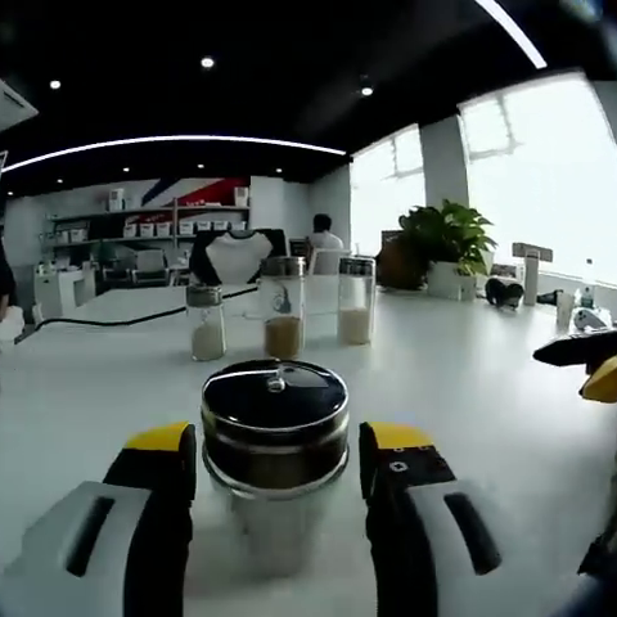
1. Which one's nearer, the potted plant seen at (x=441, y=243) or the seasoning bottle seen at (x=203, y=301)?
The seasoning bottle, I think.
